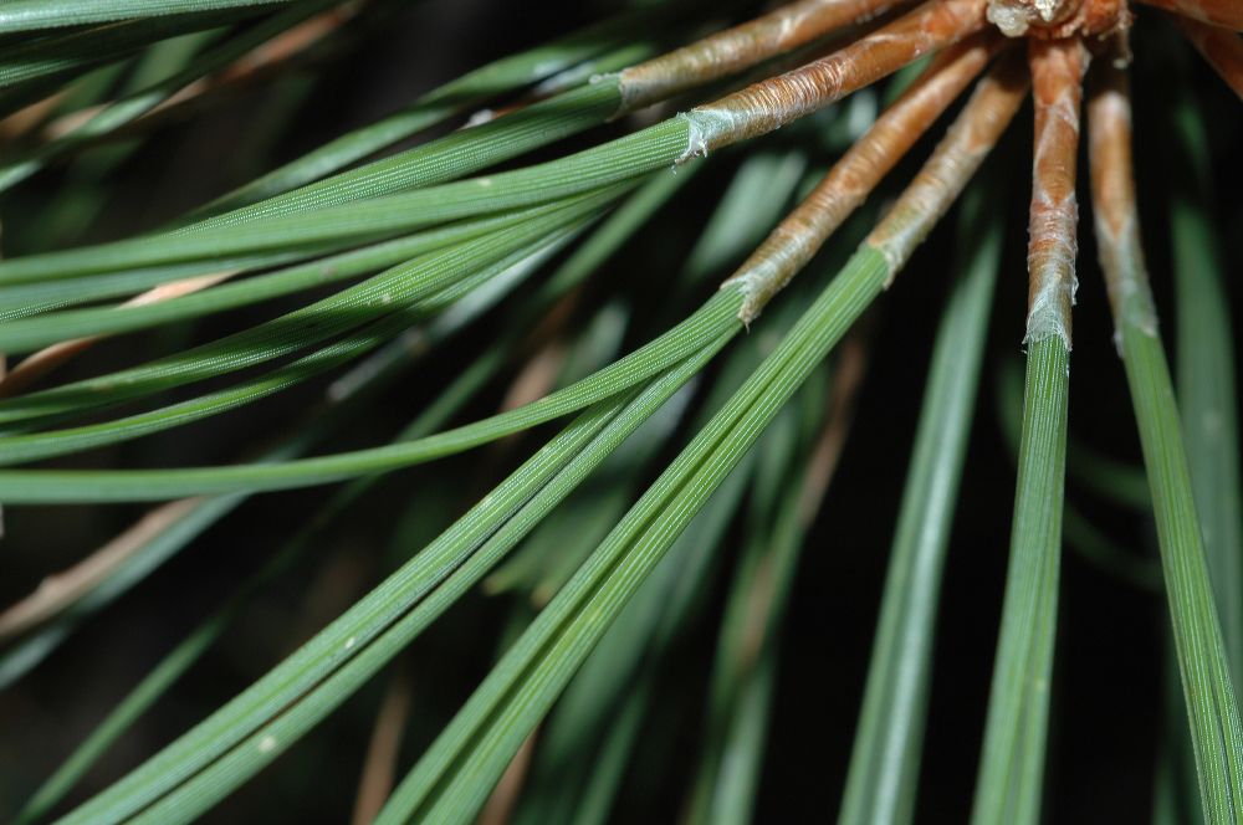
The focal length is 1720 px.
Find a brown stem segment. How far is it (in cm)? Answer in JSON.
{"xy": [1054, 188], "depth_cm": 7.8}
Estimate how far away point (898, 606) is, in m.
0.092
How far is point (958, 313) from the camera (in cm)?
9.4
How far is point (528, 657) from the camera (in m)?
0.068
